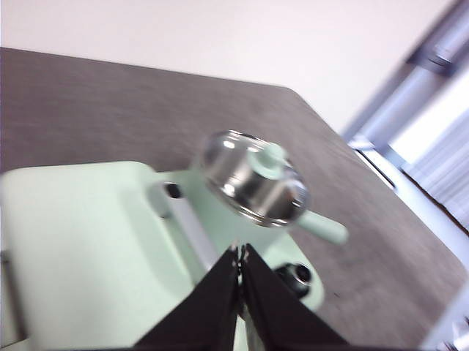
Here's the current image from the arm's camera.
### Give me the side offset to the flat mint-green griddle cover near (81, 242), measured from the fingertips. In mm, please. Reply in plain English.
Roughly 147 millimetres to the left for the flat mint-green griddle cover near (81, 242).

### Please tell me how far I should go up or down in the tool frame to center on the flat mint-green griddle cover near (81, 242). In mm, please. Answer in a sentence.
For the arm to point straight at the flat mint-green griddle cover near (81, 242), its up/down shift in the gripper's frame is 95 millimetres down.

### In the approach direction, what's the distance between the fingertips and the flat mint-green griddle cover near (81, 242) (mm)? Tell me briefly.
163 millimetres in the pointing direction.

